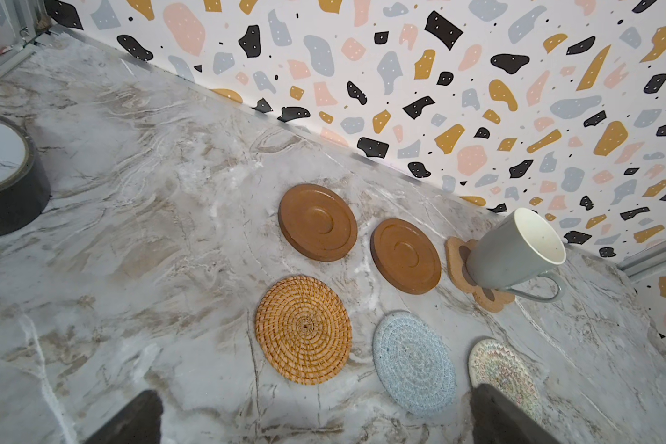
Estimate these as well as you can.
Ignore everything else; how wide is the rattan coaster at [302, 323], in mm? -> 102
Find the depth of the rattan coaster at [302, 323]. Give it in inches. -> 13
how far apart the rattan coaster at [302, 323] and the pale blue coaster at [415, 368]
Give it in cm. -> 14
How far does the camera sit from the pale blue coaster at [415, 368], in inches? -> 14
